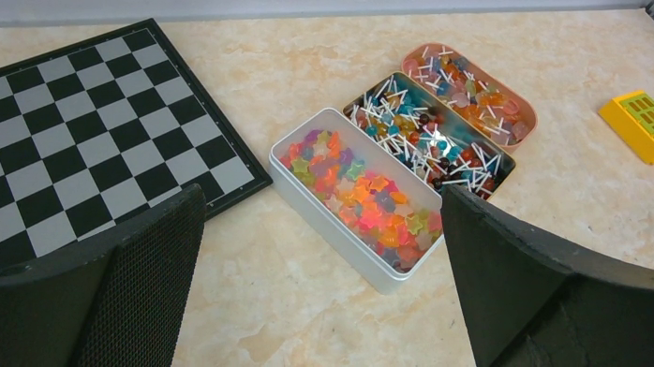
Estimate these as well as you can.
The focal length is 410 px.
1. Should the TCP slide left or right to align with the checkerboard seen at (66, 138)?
left
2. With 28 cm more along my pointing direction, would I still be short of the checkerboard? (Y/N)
N
